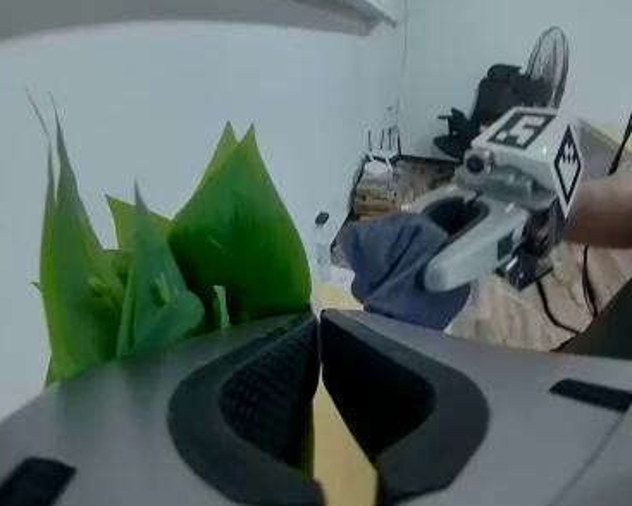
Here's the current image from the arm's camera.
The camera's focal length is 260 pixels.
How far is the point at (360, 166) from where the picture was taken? 196.4 cm.
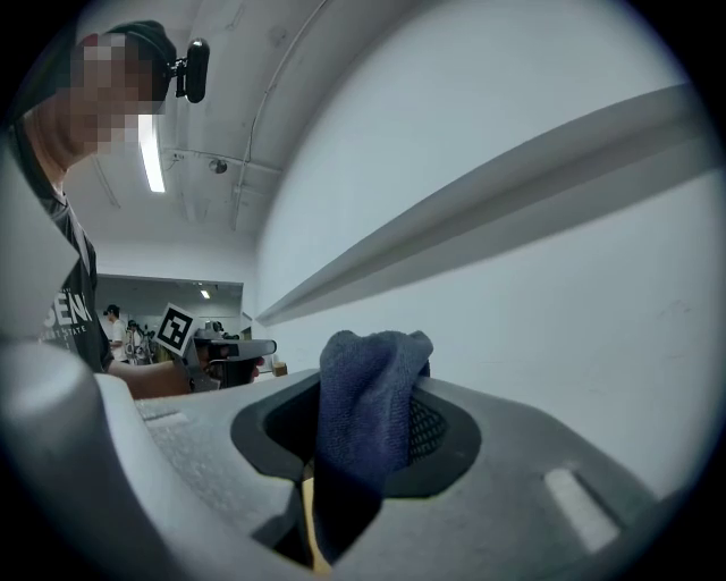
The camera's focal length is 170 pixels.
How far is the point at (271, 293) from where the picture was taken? 151.0 cm.
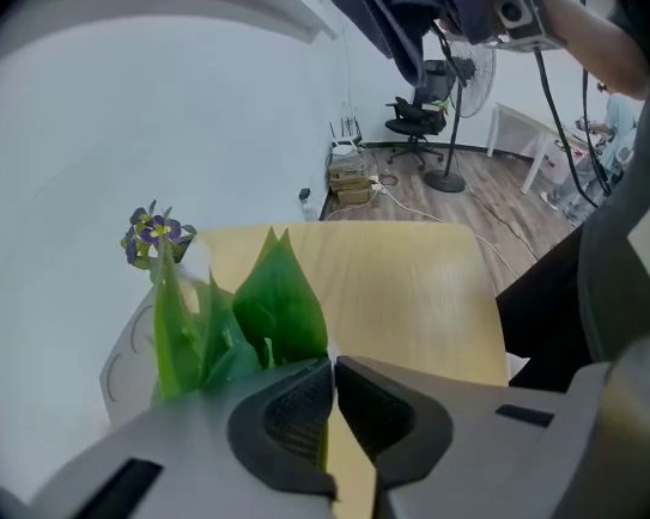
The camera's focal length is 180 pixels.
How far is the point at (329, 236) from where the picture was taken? 31.9 cm.
